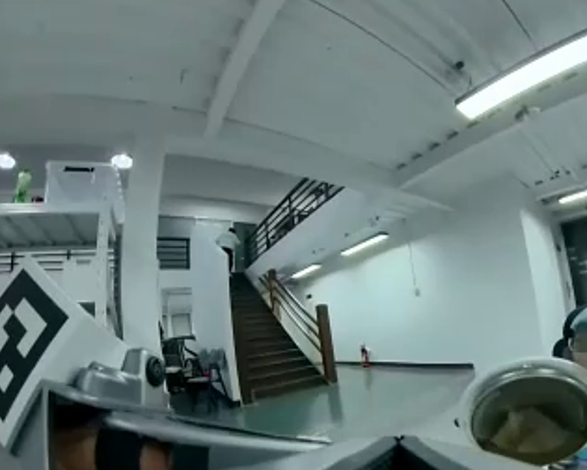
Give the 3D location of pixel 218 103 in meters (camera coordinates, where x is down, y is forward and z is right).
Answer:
(-0.890, 2.017, -0.537)

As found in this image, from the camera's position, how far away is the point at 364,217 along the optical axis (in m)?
4.38

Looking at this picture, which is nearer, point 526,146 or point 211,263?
point 526,146

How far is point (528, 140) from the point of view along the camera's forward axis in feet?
7.59

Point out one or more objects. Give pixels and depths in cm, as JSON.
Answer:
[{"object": "kettle", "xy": [535, 413], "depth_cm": 13.3}]

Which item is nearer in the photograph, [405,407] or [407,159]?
[405,407]

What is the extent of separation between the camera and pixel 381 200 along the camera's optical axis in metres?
3.70

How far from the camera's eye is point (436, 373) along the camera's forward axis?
3.29 meters

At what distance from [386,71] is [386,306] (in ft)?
12.57

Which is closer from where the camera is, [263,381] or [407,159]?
[407,159]

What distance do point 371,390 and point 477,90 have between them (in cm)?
345.3

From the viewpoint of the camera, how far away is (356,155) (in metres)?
2.97

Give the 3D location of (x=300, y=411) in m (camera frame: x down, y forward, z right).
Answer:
(1.973, 2.894, -0.035)

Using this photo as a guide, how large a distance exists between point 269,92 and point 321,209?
2.63 metres

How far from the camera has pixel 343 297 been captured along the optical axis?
579.6 centimetres

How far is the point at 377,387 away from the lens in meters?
3.35

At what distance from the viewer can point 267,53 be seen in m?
1.87

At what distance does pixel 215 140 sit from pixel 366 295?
389.0cm
